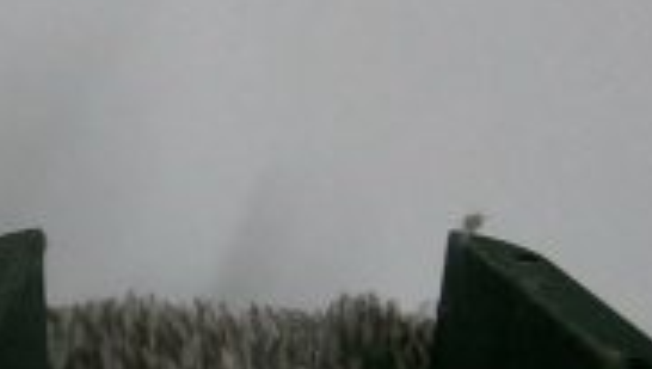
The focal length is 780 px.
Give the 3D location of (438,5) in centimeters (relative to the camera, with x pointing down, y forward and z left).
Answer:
(-4.5, 20.7, -2.7)

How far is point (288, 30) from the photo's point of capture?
0.190m

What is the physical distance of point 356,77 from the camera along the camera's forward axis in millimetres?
191

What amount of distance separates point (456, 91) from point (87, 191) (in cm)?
9.3

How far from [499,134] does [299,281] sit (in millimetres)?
65

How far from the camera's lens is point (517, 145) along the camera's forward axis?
0.650ft

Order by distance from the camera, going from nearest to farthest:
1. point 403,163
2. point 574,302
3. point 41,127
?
point 574,302, point 41,127, point 403,163

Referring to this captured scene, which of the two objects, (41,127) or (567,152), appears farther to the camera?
(567,152)

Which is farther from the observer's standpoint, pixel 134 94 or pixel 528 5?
pixel 528 5

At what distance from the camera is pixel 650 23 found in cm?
22.8

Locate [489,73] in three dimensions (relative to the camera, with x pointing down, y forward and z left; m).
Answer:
(-0.027, 0.204, -0.038)

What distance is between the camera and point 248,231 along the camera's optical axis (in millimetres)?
166

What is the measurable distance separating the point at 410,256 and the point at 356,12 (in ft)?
0.205

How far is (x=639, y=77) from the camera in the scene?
0.719ft

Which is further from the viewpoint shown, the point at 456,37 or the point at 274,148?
the point at 456,37

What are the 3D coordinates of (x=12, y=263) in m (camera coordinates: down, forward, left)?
(0.009, 0.086, 0.036)

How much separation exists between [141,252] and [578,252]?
0.331 feet

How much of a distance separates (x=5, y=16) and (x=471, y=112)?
111mm

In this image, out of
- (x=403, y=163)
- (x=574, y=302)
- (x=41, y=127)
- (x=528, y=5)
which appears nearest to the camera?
(x=574, y=302)

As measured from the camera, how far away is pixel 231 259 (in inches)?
6.38

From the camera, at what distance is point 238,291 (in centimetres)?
16.0

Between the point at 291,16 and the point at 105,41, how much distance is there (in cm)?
4.6

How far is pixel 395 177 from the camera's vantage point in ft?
0.601
